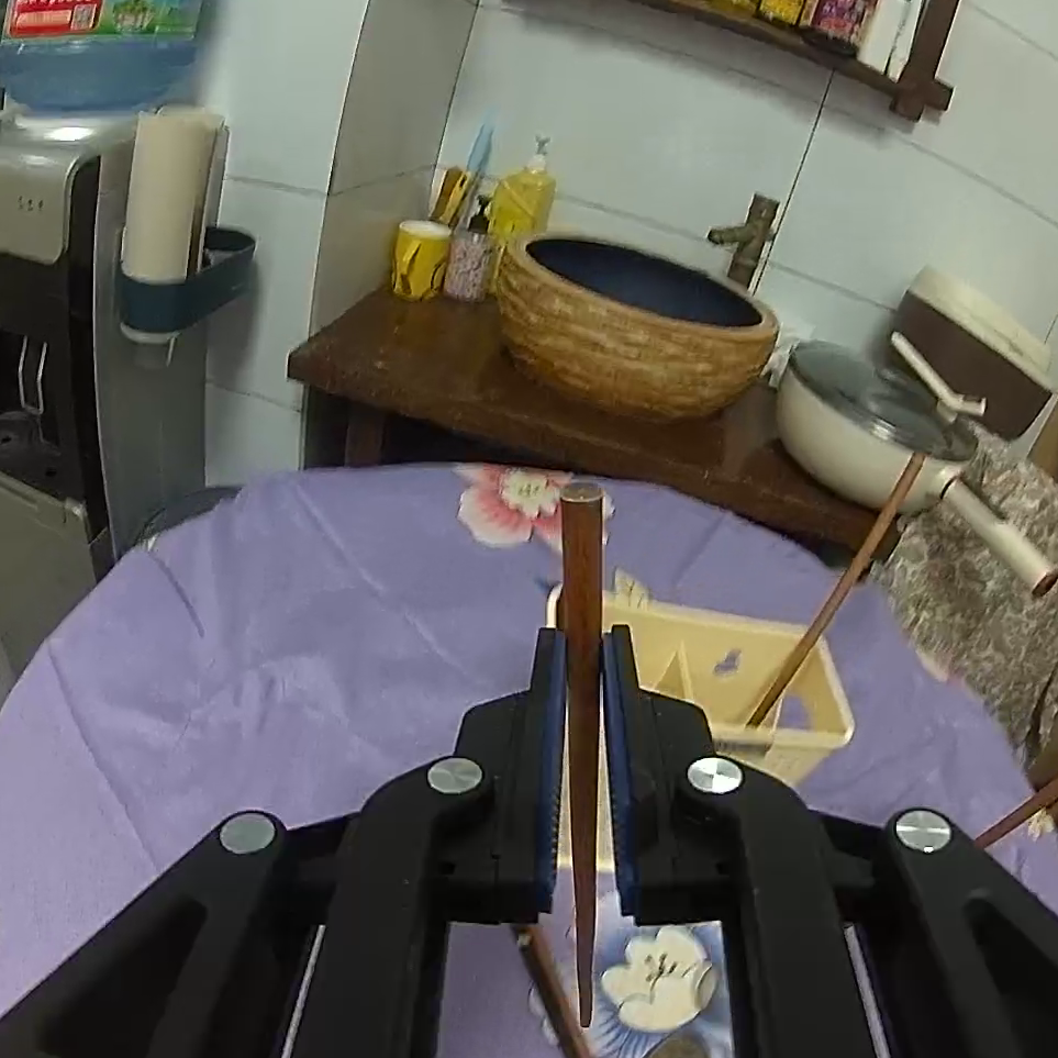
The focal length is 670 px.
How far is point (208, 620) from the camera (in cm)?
39.6
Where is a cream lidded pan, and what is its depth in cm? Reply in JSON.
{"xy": [876, 436], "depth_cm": 73.2}
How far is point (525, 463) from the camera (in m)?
0.810
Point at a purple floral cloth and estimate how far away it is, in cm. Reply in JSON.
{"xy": [282, 667], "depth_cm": 38.8}
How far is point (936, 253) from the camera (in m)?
1.049
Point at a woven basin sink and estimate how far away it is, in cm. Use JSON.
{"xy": [639, 326], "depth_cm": 73.7}
